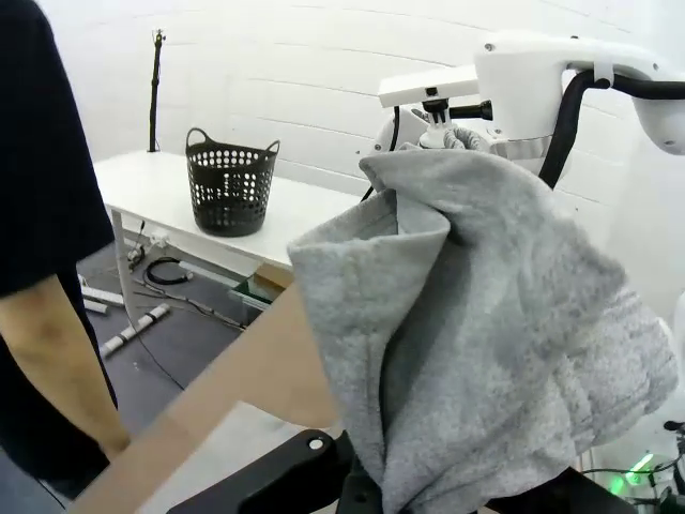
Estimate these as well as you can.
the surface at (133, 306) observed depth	1.746 metres.
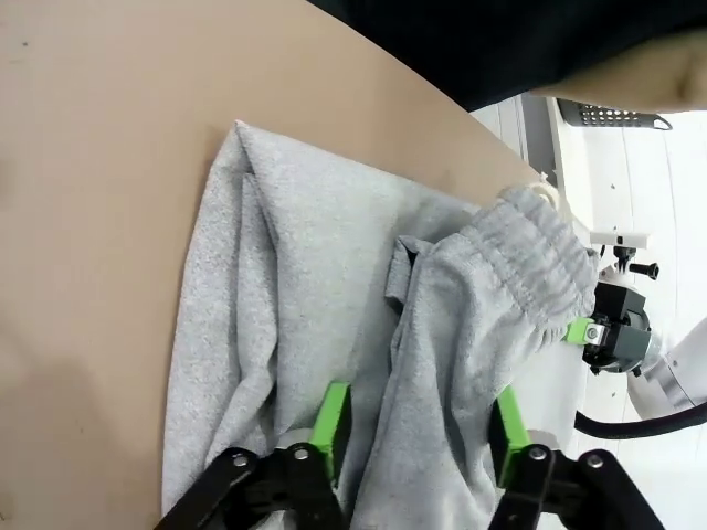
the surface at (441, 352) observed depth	0.137 metres.
